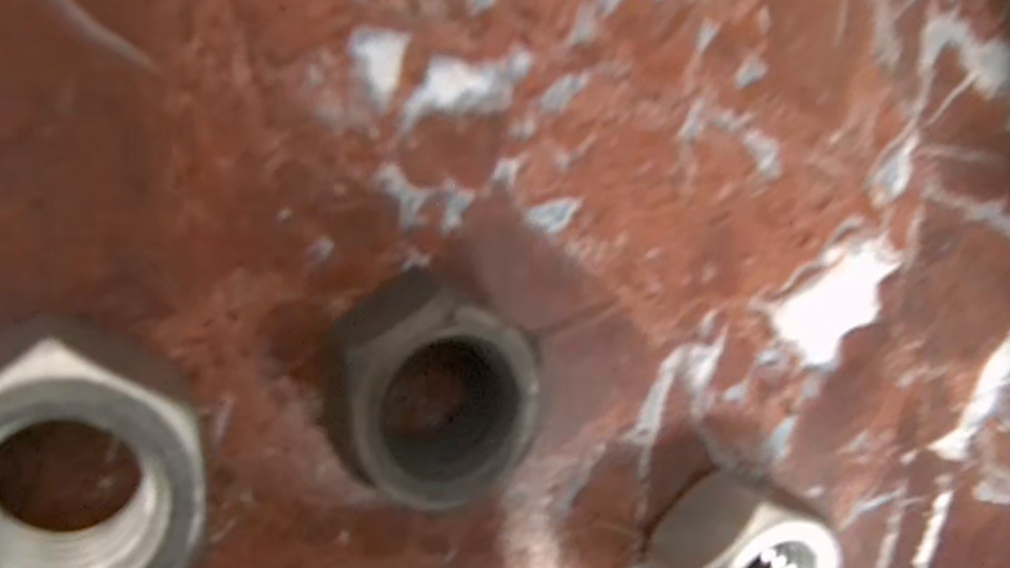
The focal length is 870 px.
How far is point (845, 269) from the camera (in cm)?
11.9
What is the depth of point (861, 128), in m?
0.113
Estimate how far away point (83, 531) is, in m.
0.086
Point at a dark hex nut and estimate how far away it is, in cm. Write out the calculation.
Position in the image: (429, 426)
Opposite edges: (332, 330), (519, 460)
Apparent size = sqrt((519 - 332)^2 + (460 - 330)^2) = 228 px
True size ≈ 2.3 cm
Depth = focal length * true size / apparent size = 870 * 2.3 / 228 = 8.8 cm
